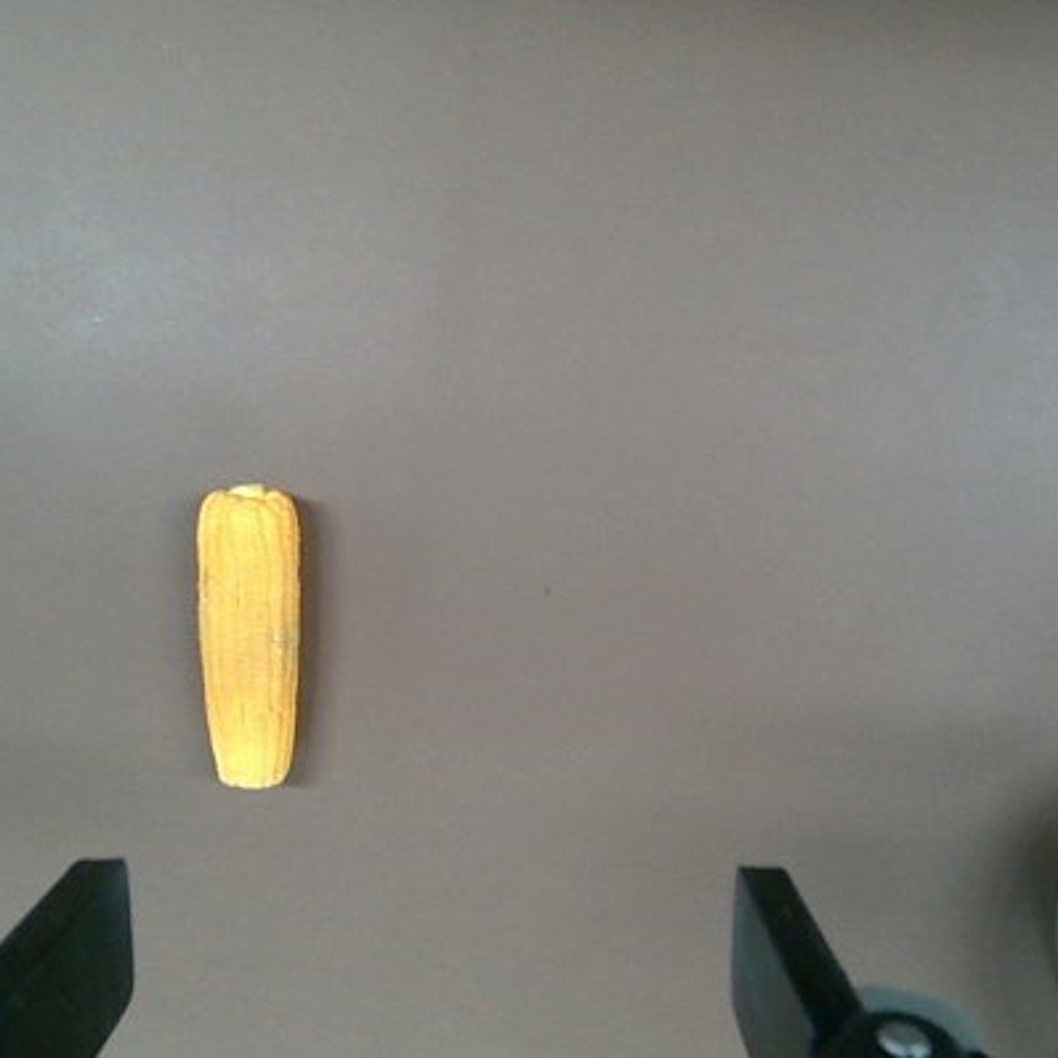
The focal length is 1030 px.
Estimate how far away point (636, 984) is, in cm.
56.4
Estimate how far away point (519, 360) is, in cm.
54.2
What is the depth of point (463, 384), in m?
0.544
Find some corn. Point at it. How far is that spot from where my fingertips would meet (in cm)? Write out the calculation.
Where the fingertips would meet: at (441, 891), depth ≈ 16.4 cm
Corn: at (245, 527), depth ≈ 51.0 cm
Forward = object depth - fingertip depth = 51.0 - 16.4 = 34.6 cm
Right of the fingertips ≈ -12.0 cm
Down from the fingertips ≈ -5.5 cm
Total distance = √(forward² + right² + down²) = √(34.6² + (-12.0)² + (-5.5)²) = 37.0 cm
